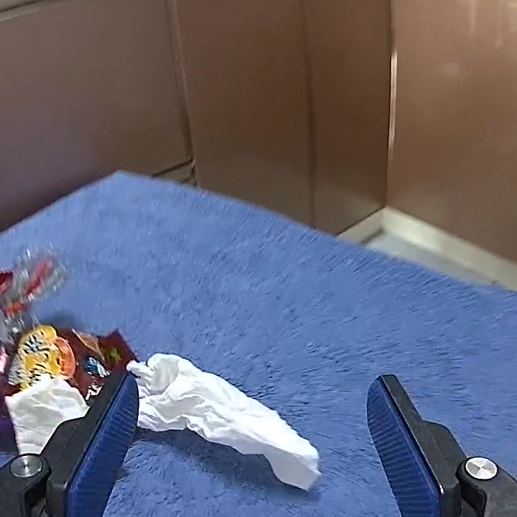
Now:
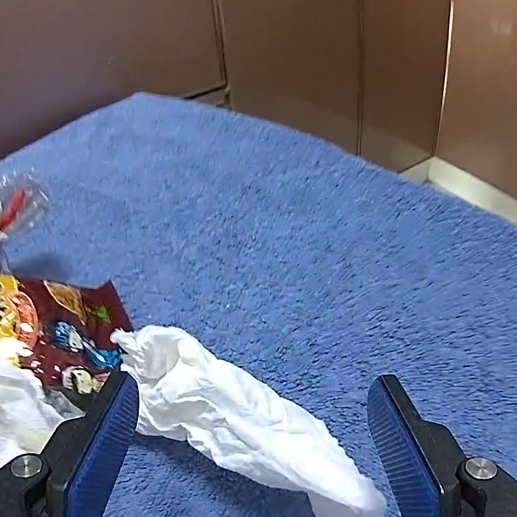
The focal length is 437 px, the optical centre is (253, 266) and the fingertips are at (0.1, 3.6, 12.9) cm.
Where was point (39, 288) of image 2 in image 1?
[70, 334]
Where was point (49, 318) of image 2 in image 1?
[82, 354]
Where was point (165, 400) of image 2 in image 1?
[171, 399]
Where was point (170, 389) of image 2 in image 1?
[174, 392]
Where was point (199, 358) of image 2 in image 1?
[192, 370]
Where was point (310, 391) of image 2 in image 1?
[267, 396]
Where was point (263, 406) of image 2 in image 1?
[234, 399]
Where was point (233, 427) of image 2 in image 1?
[217, 411]
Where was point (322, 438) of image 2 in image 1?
[273, 415]
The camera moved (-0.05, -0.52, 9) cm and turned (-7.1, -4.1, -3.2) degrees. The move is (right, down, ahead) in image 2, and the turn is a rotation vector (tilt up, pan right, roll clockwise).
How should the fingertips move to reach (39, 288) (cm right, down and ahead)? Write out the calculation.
Match in image 1: (70, 334)
Lens distortion: large, but it mostly cancels out here
Without the rotation = (70, 334) rotated by (7.1, 4.1, 3.2) degrees = (105, 269)
Parallax in x = 105 - 39 = 66 px
Pixels from centre = 105 - 253 = -148 px
Depth = (focal length · move right - pixels from centre · move ahead) / parallax = (437 · (-0.05) - (-148) · 9) / 66 = (-21.85 - (-1332)) / 66 = 1310.15 / 66 = 19.9 cm
Right of the camera ≈ -10.7 cm
Down from the camera ≈ 1.1 cm
Offset = (right, down, depth) - fingertips = (-10.7, 1.1, 19.9) - (0.1, 3.6, 12.9) = (-10.8, -2.5, 7.0) cm
If I closed now, would that point be between the fingertips? no
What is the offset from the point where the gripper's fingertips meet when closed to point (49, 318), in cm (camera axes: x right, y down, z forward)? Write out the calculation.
Match in image 1: (82, 354)
Lens distortion: large, but it mostly cancels out here
Without the rotation = (82, 354) rotated by (7.1, 4.1, 3.2) degrees = (117, 289)
Parallax in x = 117 - 49 = 68 px
Pixels from centre = 117 - 253 = -136 px
Depth = (focal length · move right - pixels from centre · move ahead) / parallax = (437 · (-0.05) - (-136) · 9) / 68 = (-21.85 - (-1224)) / 68 = 1202.15 / 68 = 17.7 cm
Right of the camera ≈ -9.1 cm
Down from the camera ≈ 2.3 cm
Offset = (right, down, depth) - fingertips = (-9.1, 2.3, 17.7) - (0.1, 3.6, 12.9) = (-9.2, -1.3, 4.8) cm
If I closed now, would that point be between the fingertips? no
